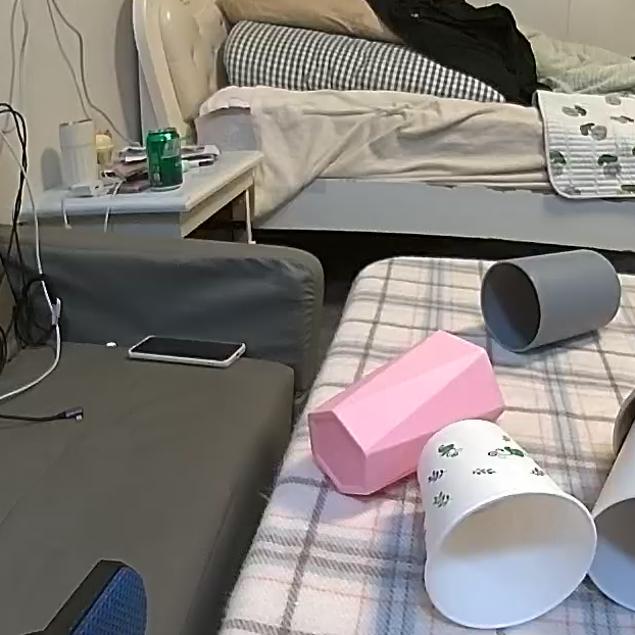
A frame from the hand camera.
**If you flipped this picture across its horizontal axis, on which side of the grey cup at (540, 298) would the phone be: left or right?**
left

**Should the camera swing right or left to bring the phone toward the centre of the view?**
left

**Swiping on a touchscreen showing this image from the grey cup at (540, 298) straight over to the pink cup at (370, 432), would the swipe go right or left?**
left

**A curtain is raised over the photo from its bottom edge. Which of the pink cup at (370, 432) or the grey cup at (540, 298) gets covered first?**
the pink cup

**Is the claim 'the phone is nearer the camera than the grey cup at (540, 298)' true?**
no

